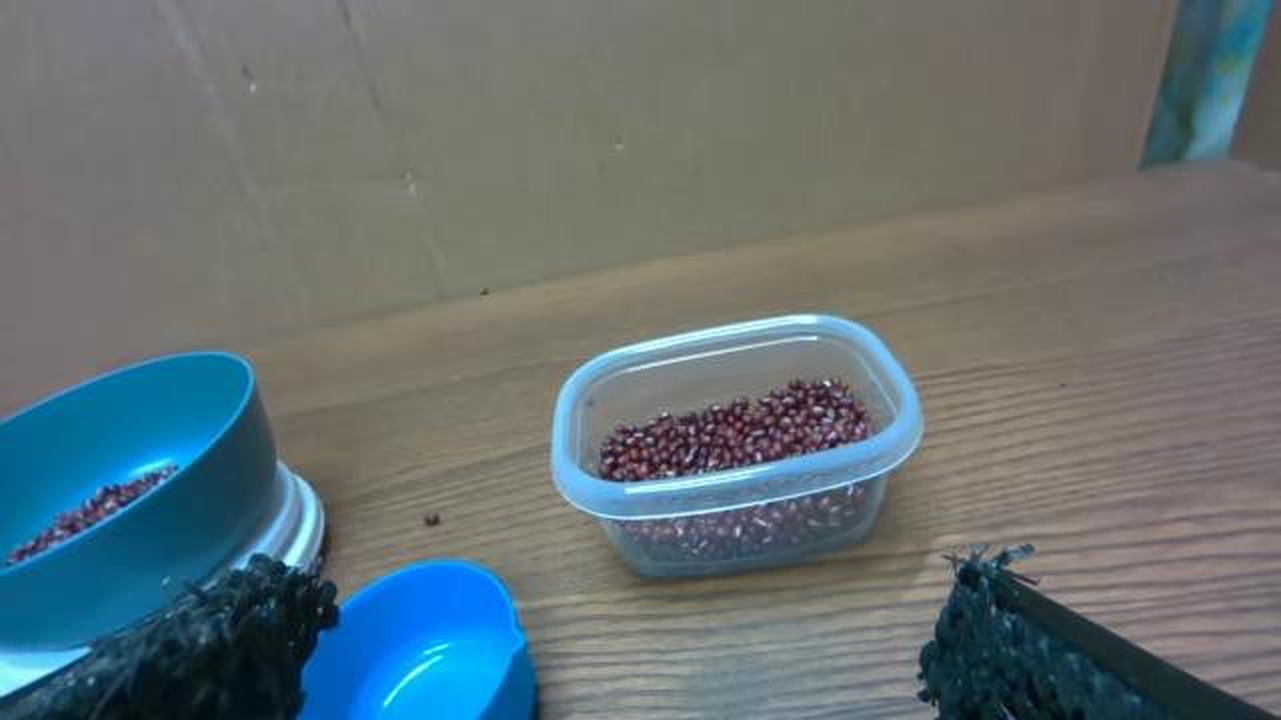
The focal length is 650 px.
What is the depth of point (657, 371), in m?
0.345
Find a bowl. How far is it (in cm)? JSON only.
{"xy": [745, 519], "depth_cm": 26.6}
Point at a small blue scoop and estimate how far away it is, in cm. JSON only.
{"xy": [421, 657], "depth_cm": 28.6}
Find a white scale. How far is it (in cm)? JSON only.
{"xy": [287, 539], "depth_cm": 33.6}
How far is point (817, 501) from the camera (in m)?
0.263
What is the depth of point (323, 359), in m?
0.576
